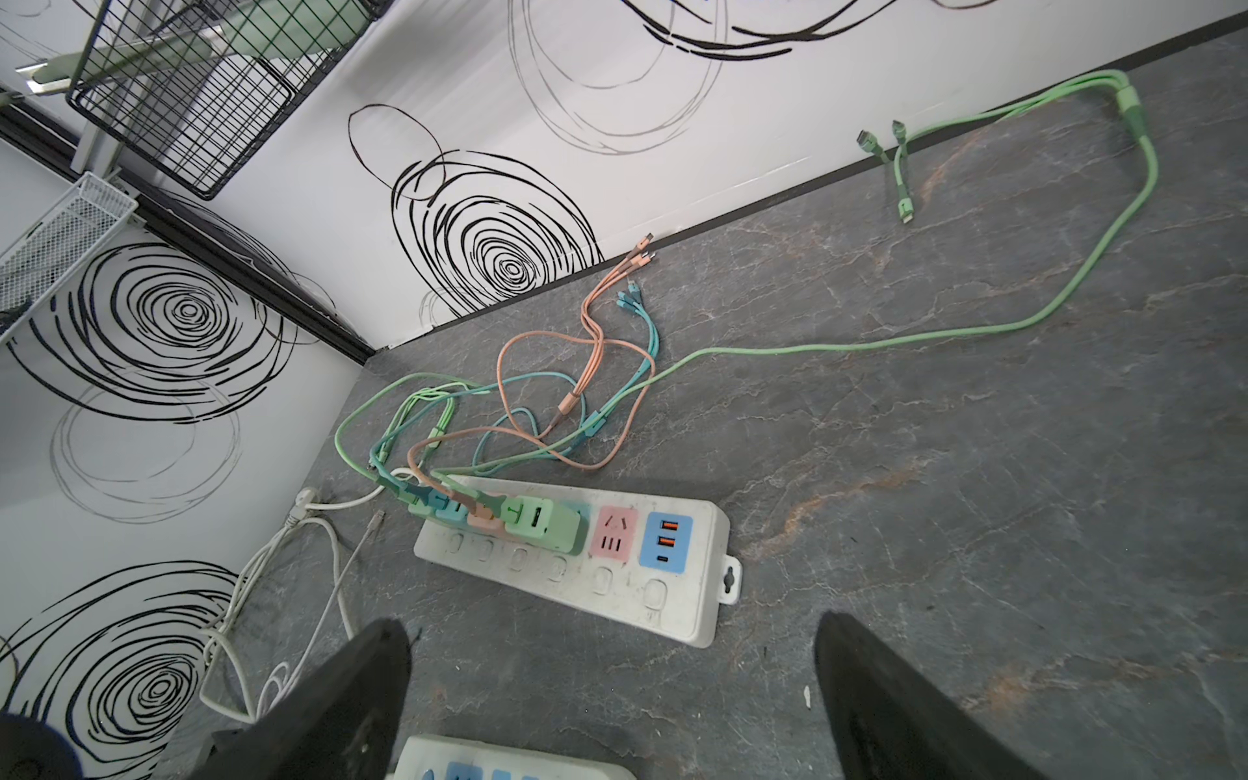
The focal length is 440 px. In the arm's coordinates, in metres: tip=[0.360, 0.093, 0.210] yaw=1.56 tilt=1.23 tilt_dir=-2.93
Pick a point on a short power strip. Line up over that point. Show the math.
Short power strip: at (652, 572)
Spot straight below the gripper: (812, 714)
Gap right in the image ≈ -0.071 m
Gap up in the image ≈ 0.071 m
Image right, in the arm's axes = (cos(yaw), sin(yaw)) = (cos(1.56), sin(1.56)) = (0.011, 1.000)
Image up, in the arm's axes = (-sin(yaw), cos(yaw)) = (-1.000, 0.011)
Move = gap right × image right + gap up × image up = -0.071 × (0.011, 1.000) + 0.071 × (-1.000, 0.011) = (-0.072, -0.070) m
New position = tip + move = (0.360, 0.093) + (-0.072, -0.070) = (0.288, 0.023) m
Length of the move = √((-0.072)² + (-0.070)²) = 0.100 m
Already lined up (within 0.02 m)? 0.100 ≥ 0.02, so no
